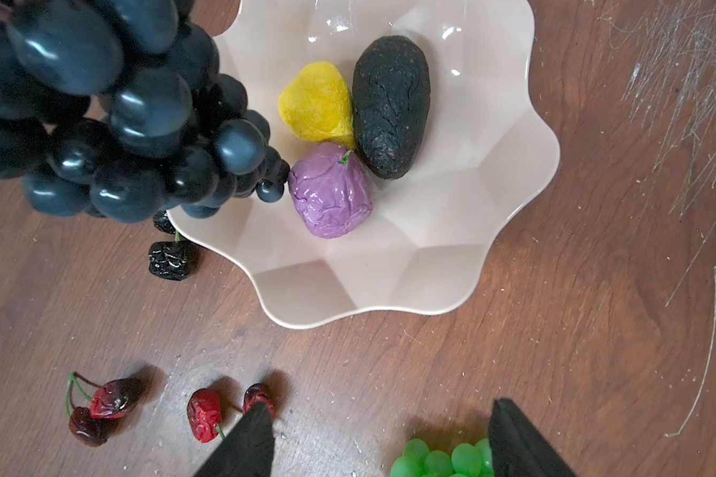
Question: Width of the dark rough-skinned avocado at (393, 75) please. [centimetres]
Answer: Somewhere near 5.2 cm.

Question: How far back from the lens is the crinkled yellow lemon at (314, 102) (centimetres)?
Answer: Roughly 24.1 cm from the viewpoint.

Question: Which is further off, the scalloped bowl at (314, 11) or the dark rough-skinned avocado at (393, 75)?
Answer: That would be the scalloped bowl.

